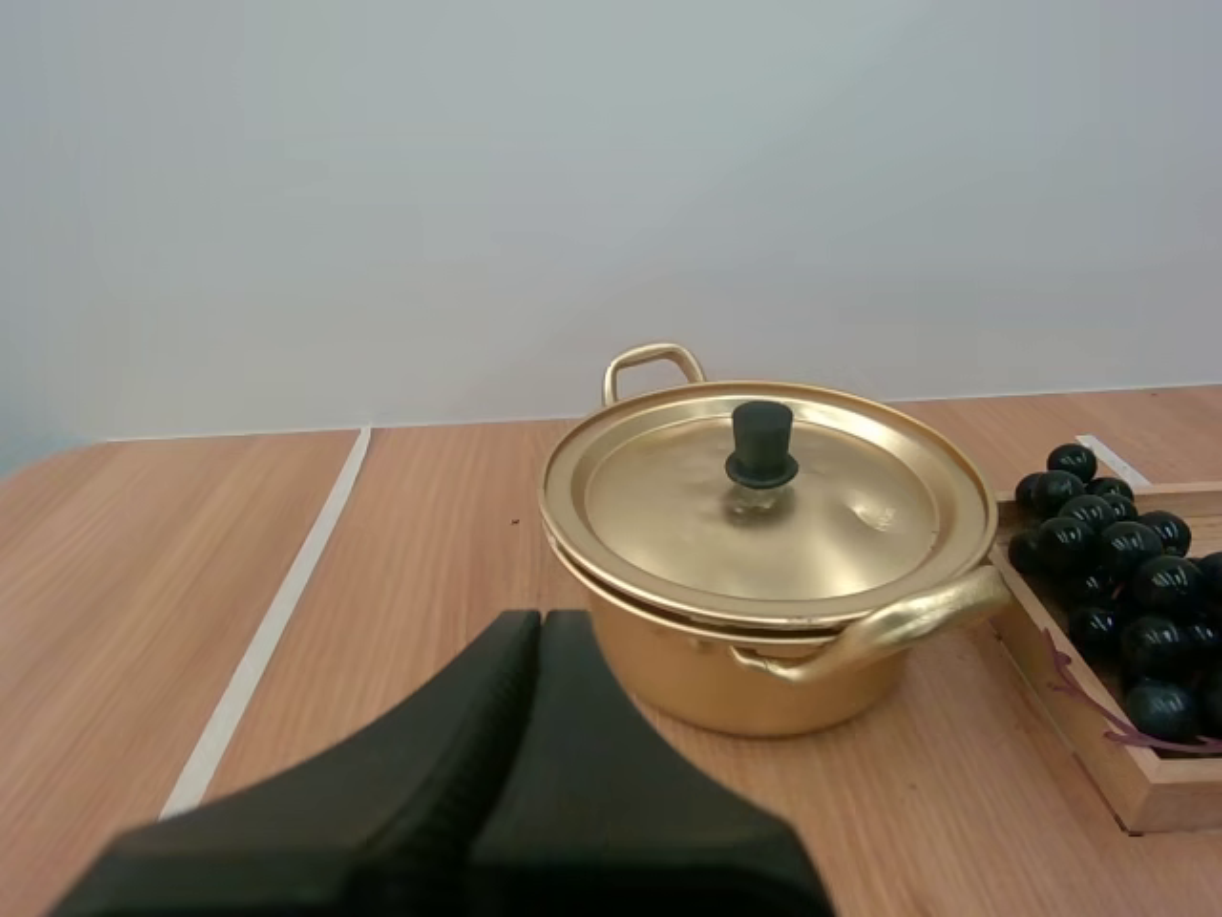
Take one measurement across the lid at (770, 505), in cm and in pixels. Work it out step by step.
Actual size ~ 16.8 cm
Opposite edges: (540, 492), (996, 518)
Size in the image = sqrt((996 - 540)**2 + (518 - 492)**2) = 457 px
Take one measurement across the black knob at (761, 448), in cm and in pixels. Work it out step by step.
Actual size ~ 3.2 cm
Opposite edges: (761, 402), (761, 488)
Size in the image = 488 - 402 = 86 px
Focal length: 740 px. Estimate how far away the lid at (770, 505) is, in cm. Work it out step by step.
Distance = focal length * actual size / size in the image = 740 * 16.8 / 457 = 27.2 cm
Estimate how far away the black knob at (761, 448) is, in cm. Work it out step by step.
Distance = focal length * actual size / size in the image = 740 * 3.2 / 86 = 27.5 cm
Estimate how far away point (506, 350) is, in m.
0.47
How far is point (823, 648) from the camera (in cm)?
21.7
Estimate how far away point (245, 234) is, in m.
0.43
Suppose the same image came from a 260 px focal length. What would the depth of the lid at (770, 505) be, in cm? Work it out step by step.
Distance = focal length * actual size / size in the image = 260 * 16.8 / 457 = 9.6 cm
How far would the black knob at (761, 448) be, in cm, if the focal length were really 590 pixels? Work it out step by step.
Distance = focal length * actual size / size in the image = 590 * 3.2 / 86 = 22.0 cm
